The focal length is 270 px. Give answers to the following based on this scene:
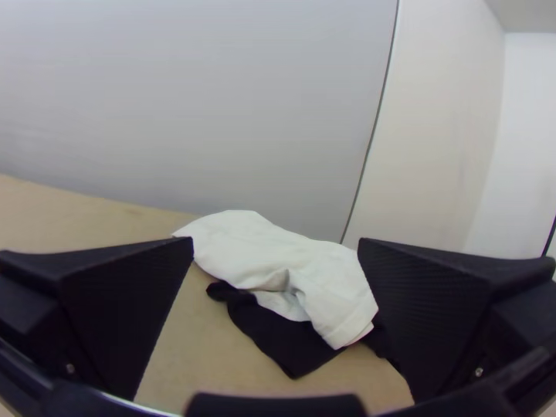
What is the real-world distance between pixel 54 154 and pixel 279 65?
58.7cm

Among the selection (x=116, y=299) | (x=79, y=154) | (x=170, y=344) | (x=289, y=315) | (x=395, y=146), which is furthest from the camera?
(x=395, y=146)

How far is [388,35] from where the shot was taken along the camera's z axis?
644mm

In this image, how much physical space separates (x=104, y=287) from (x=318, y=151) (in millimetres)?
684

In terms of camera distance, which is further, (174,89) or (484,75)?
(484,75)

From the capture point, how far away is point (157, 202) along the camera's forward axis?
57.9 centimetres

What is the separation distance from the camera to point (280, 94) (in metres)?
0.601

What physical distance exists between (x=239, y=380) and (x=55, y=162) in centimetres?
59.0

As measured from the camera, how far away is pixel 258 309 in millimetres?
303

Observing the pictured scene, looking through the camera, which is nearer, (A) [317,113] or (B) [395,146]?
(A) [317,113]

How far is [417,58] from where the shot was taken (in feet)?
2.121

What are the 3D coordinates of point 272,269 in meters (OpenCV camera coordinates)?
(-0.006, 0.075, 0.321)

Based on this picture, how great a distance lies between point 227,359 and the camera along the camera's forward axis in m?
0.226

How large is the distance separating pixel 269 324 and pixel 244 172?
0.426 m

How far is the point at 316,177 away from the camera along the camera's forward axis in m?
0.724

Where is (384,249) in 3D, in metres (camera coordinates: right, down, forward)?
(0.037, 0.015, 0.087)

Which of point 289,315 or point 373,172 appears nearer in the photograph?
point 289,315

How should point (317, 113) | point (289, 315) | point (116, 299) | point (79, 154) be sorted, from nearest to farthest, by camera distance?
point (116, 299), point (289, 315), point (79, 154), point (317, 113)

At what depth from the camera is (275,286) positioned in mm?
314

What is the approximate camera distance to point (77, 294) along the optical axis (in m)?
0.044

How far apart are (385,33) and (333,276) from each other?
74.9 cm

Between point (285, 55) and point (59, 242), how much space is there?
0.611 m

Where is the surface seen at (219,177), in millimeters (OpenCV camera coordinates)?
(-139, -71, 620)
